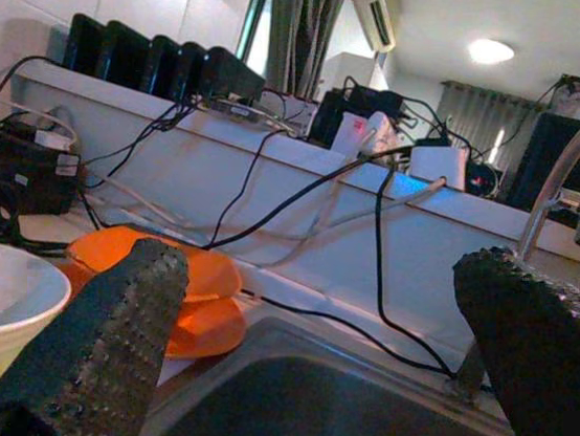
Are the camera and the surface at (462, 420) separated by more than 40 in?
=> nope
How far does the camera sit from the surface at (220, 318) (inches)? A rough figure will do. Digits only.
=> 19
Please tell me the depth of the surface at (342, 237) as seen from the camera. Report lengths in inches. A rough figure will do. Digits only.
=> 23
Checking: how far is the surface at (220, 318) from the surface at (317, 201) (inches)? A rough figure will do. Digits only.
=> 8
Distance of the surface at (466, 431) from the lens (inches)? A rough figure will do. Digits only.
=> 18
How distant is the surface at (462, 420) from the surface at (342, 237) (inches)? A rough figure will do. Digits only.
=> 10
